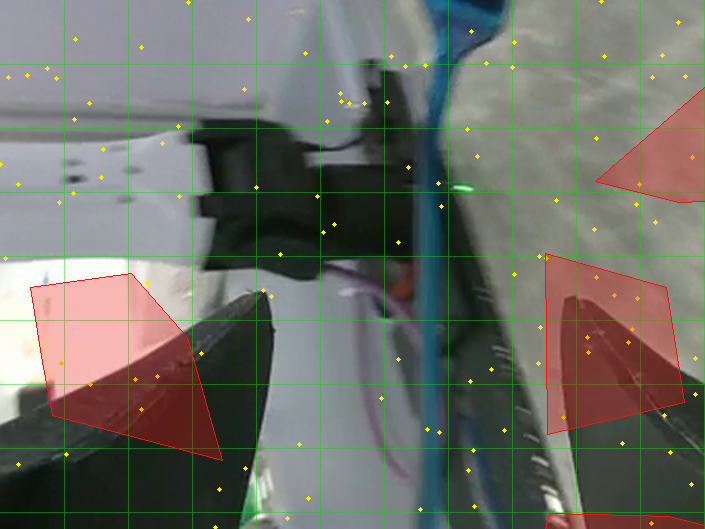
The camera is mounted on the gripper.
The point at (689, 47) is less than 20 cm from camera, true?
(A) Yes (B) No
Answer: (B) No
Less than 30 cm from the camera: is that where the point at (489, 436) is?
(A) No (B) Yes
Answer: (A) No
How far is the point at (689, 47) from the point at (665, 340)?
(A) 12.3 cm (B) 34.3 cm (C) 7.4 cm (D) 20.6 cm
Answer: (A) 12.3 cm
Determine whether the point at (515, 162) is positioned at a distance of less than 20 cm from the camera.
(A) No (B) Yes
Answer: (A) No
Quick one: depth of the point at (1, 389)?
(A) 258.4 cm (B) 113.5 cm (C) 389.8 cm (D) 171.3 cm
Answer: (A) 258.4 cm
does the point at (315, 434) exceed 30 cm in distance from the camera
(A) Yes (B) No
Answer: (A) Yes
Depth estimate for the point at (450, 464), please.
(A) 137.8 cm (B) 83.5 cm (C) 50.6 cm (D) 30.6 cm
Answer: (C) 50.6 cm
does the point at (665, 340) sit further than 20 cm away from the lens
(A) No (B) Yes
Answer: (B) Yes
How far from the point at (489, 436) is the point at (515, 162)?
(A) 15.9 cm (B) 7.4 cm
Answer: (A) 15.9 cm
